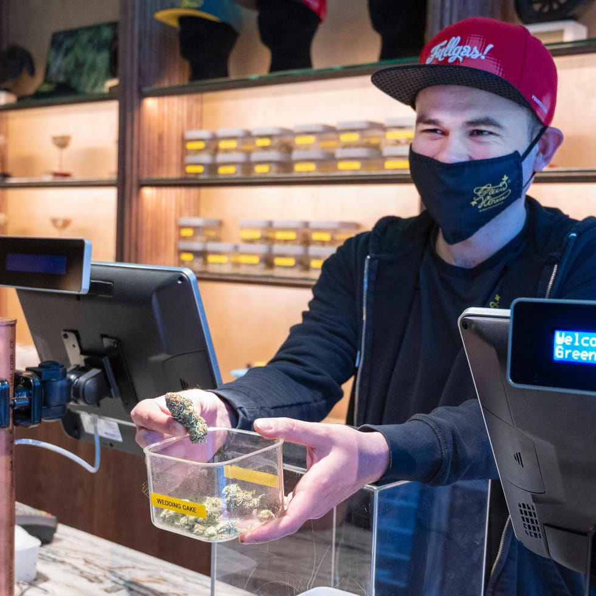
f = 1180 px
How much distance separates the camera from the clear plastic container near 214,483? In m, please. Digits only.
1.18
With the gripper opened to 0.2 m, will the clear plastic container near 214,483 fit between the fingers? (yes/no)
Yes
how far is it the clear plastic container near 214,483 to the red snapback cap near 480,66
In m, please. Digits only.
0.80
